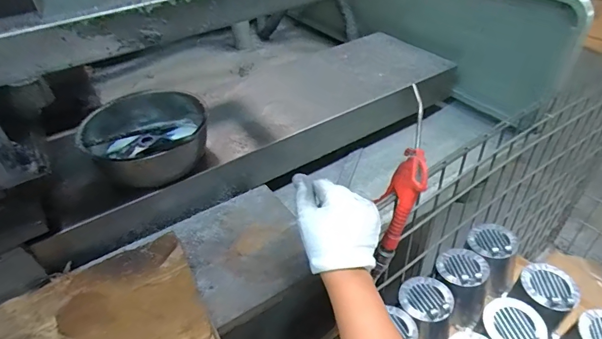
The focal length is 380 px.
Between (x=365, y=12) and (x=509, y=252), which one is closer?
(x=509, y=252)

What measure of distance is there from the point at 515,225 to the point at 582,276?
510 mm

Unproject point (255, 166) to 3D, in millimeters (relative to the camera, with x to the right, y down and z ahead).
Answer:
(-78, -5, 656)

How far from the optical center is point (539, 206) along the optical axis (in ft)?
3.16

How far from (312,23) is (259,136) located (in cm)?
70.0

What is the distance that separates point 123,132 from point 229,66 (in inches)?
20.99

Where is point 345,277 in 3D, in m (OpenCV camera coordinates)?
(0.046, 0.113, 0.397)

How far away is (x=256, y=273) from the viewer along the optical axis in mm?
512

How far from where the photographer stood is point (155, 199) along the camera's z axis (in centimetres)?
57.7

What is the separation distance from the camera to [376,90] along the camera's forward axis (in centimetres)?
76.5

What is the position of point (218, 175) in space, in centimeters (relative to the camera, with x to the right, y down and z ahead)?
(-13.5, 0.9, 62.0)

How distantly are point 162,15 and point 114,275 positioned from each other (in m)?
0.35

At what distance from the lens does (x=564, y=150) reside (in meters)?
0.85

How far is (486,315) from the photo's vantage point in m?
0.60

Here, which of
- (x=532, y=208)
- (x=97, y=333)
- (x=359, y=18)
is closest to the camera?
(x=97, y=333)

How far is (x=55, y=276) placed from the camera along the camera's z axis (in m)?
0.53

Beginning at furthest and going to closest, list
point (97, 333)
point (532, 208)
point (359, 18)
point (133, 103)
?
point (359, 18) > point (532, 208) > point (133, 103) > point (97, 333)

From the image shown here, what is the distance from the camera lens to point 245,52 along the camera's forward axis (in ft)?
3.88

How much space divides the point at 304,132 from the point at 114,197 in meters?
0.33

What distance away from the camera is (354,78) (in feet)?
2.61

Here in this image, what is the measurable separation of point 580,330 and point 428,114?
0.50 meters

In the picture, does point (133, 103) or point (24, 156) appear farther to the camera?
point (133, 103)

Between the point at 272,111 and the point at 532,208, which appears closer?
the point at 272,111
